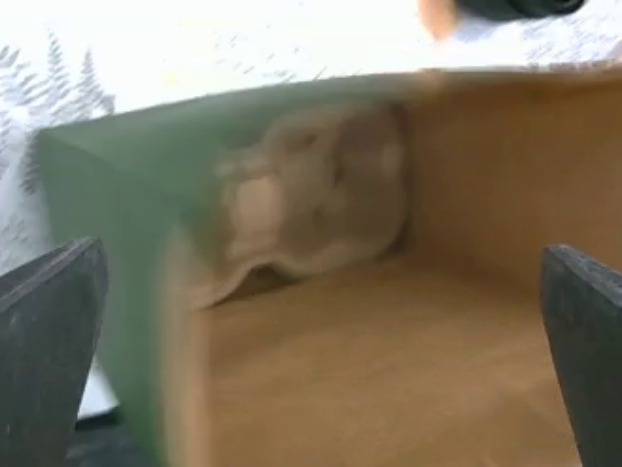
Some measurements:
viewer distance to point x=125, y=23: 17in
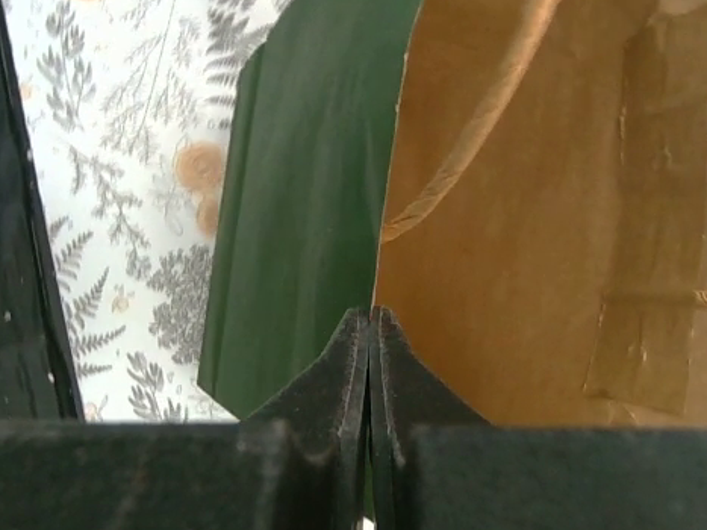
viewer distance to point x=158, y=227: 17in
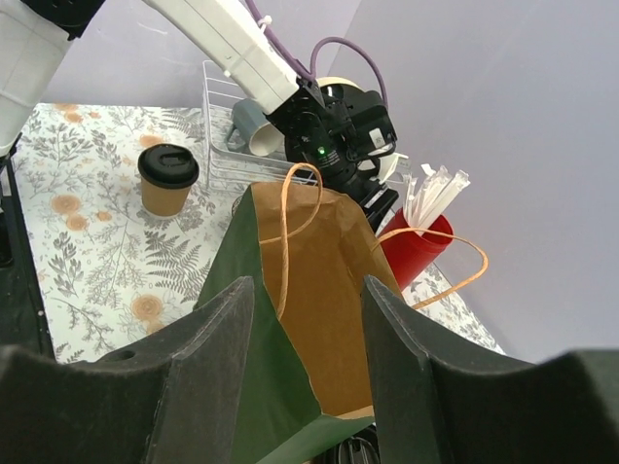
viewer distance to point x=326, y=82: 30in
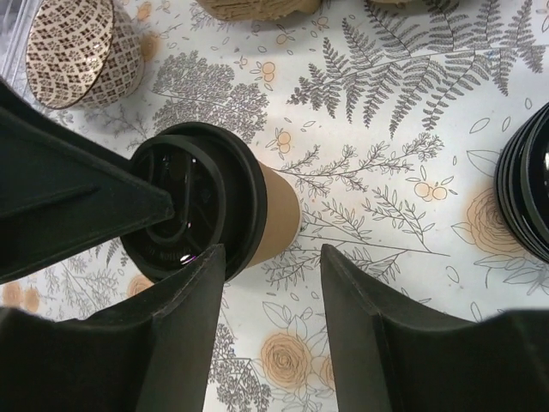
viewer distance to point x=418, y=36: 9in
